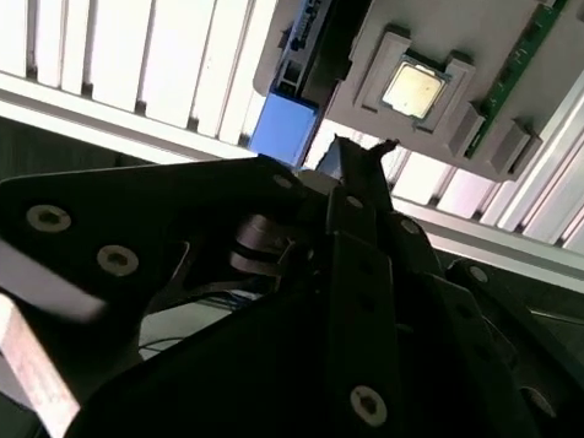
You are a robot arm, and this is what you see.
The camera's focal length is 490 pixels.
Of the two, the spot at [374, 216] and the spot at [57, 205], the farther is the spot at [374, 216].
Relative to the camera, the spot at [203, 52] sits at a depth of 13.1 in.
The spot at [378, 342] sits 3.0 in from the camera.
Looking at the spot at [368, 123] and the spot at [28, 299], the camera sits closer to the spot at [28, 299].
